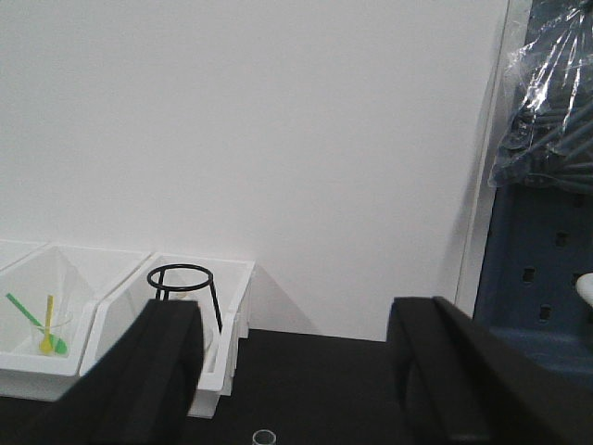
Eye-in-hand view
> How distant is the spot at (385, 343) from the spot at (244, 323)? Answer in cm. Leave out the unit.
22.4
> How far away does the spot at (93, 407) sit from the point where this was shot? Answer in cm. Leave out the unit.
7.3
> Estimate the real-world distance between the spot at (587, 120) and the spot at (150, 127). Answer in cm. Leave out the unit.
57.2
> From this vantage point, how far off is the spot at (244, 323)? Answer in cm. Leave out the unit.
68.5
